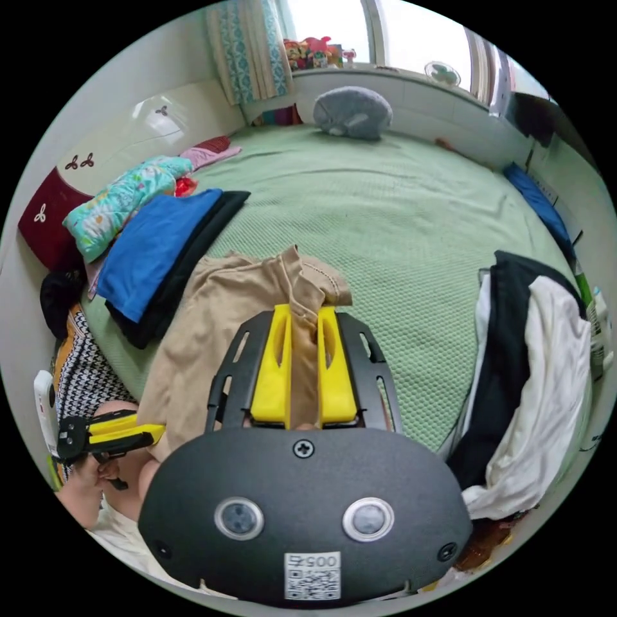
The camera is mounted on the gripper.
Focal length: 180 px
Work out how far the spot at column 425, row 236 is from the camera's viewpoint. approx. 31.2 cm
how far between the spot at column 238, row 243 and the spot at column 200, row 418 approx. 33.4 cm
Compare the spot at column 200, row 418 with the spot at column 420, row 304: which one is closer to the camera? the spot at column 200, row 418
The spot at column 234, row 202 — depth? approx. 38.1 cm
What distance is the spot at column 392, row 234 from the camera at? approx. 32.0 cm
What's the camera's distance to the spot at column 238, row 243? approx. 35.0 cm
